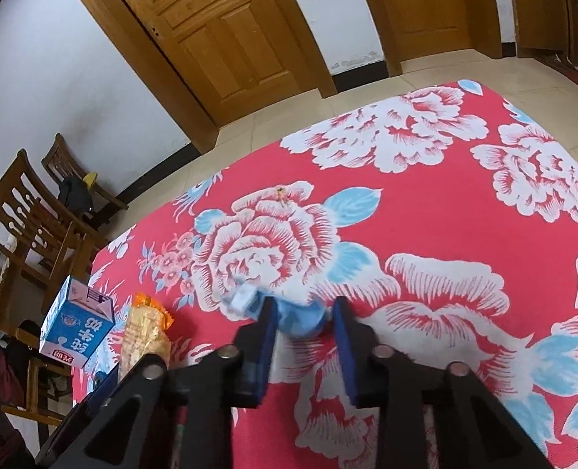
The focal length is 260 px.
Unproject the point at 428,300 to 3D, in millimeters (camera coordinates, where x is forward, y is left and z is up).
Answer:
(109, -68, -32)

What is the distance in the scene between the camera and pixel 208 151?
1.645m

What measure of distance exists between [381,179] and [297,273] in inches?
3.36

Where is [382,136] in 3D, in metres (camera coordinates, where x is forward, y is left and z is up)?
(0.188, -0.075, 0.081)

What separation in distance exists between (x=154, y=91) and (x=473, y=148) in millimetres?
1670

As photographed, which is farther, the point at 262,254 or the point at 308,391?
the point at 262,254

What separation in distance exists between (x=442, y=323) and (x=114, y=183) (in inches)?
89.79

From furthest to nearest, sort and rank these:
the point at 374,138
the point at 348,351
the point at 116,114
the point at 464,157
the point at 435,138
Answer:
the point at 116,114 > the point at 374,138 > the point at 435,138 > the point at 464,157 > the point at 348,351

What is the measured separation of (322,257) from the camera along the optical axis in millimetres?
151

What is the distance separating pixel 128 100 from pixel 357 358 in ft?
5.928

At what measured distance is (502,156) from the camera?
0.417ft

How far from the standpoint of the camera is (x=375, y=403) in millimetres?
62

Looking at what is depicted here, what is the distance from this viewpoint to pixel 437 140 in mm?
161

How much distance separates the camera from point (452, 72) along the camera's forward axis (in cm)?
108.6

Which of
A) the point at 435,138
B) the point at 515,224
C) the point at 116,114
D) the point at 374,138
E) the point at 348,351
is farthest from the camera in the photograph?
the point at 116,114

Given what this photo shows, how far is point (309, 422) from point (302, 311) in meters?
0.058

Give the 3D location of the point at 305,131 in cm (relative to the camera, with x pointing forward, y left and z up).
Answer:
(23.4, -1.5, 10.0)

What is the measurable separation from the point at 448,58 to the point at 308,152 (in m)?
1.834

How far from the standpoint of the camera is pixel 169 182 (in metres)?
1.695

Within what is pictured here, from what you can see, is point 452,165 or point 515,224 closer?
point 515,224

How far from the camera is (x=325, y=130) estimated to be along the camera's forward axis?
223mm

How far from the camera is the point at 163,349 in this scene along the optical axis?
13.4 centimetres
